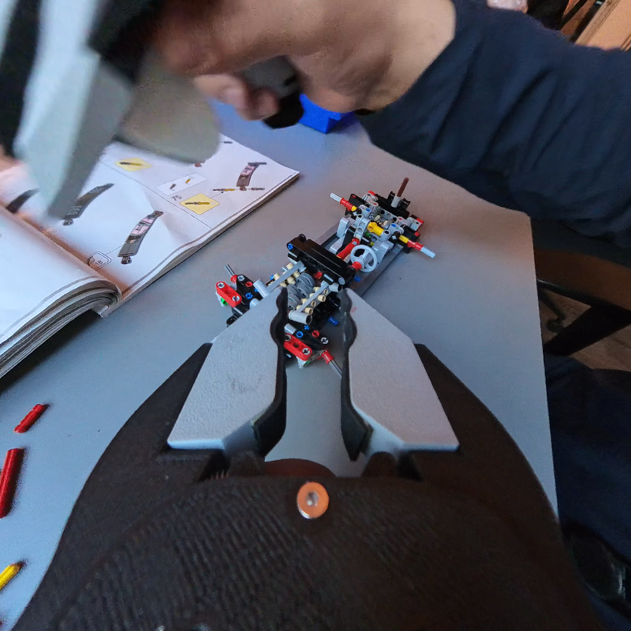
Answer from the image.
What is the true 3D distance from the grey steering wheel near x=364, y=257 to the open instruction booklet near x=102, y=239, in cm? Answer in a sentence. Between the grey steering wheel near x=364, y=257 and the open instruction booklet near x=102, y=239, the distance is 22.0 cm.
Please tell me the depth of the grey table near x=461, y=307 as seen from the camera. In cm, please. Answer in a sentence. Relative to the camera, the grey table near x=461, y=307 sits at a depth of 26.6 cm.
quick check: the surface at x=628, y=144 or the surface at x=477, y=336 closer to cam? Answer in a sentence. Of the surface at x=628, y=144 and the surface at x=477, y=336, the lower depth value goes to the surface at x=628, y=144.
